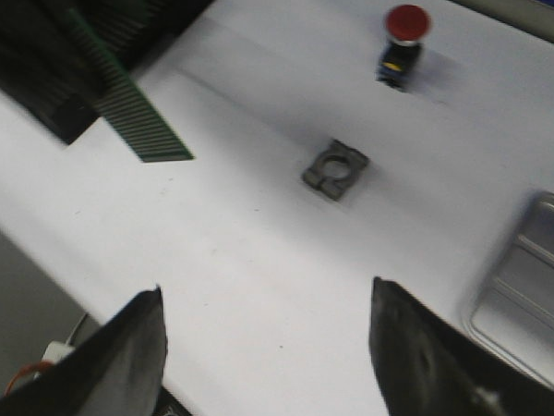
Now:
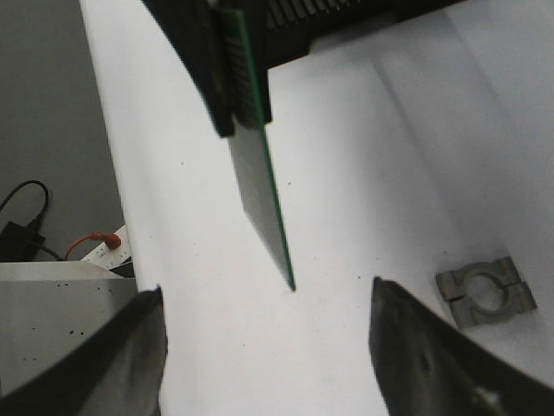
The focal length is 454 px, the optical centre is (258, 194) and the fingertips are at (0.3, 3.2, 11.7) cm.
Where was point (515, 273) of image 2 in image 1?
[344, 146]
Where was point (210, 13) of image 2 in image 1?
[47, 16]
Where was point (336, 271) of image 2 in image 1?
[238, 215]
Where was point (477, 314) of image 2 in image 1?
[339, 183]
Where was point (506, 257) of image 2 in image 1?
[334, 141]
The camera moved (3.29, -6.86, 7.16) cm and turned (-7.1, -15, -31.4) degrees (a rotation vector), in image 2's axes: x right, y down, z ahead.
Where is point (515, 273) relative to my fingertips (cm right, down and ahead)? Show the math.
Match in image 1: (344, 146)
Lens distortion: small
With the camera's turn undone = (344, 146) rotated by (7.1, 15, 31.4) degrees = (504, 176)
Disparity in y = 176 - 273 = -97 px
Pixels from centre = 176 - 194 = -18 px
Depth = (focal length * move down - pixels from centre * move ahead) / disparity = (454 * (-6.86) - (-18) * 7.16) / (-97) = (-3114.44 - (-128.88)) / (-97) = -2985.56 / (-97) = 30.8 cm
Right of the camera ≈ 17.3 cm
Down from the camera ≈ 5.2 cm
Offset = (right, down, depth) - fingertips = (17.3, 5.2, 30.8) - (0.3, 3.2, 11.7) = (17.0, 2.0, 19.1) cm
Is that point where the fingertips would close? no
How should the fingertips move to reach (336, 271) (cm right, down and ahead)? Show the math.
Match in image 1: (238, 215)
Lens distortion: small
With the camera's turn undone = (238, 215) rotated by (7.1, 15, 31.4) degrees = (360, 180)
Disparity in y = 180 - 271 = -91 px
Pixels from centre = 180 - 194 = -14 px
Depth = (focal length * move down - pixels from centre * move ahead) / disparity = (454 * (-6.86) - (-14) * 7.16) / (-91) = (-3114.44 - (-100.24)) / (-91) = -3014.2 / (-91) = 33.1 cm
Right of the camera = (x - centre x) * depth / focal length = (336 - 258) * 33.1 / 454 = 5.7 cm
Down from the camera = (y - centre y) * depth / focal length = (271 - 194) * 33.1 / 454 = 5.6 cm
Offset = (right, down, depth) - fingertips = (5.7, 5.6, 33.1) - (0.3, 3.2, 11.7) = (5.4, 2.4, 21.4) cm
Is that point where the fingertips would close? no
